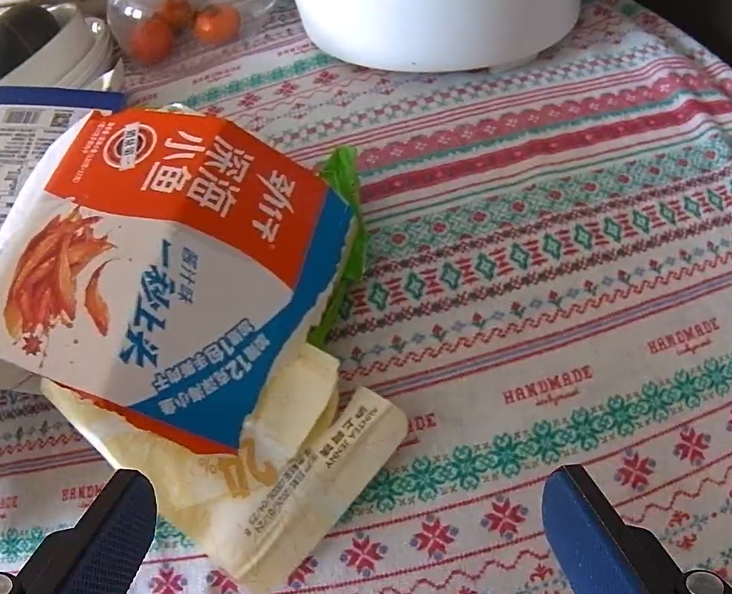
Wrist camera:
Find the yellow wrapper and give the pixel.
[291, 484]
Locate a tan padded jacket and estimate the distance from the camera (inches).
I don't see the tan padded jacket anywhere in the frame.
